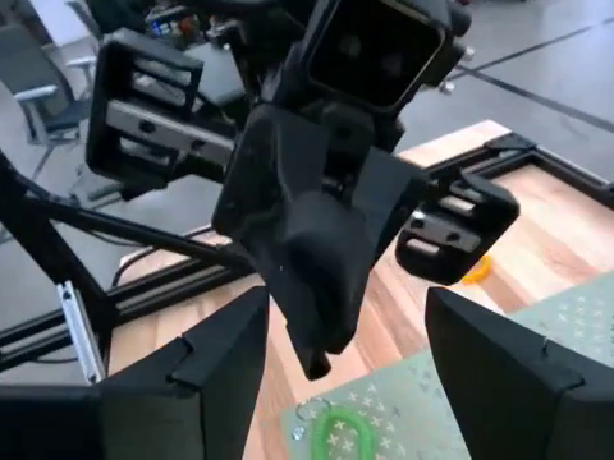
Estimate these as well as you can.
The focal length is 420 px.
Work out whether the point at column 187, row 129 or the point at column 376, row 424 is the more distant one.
The point at column 376, row 424.
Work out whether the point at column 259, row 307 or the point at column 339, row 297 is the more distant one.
The point at column 339, row 297.
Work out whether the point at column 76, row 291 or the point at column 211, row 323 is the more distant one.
The point at column 76, row 291.
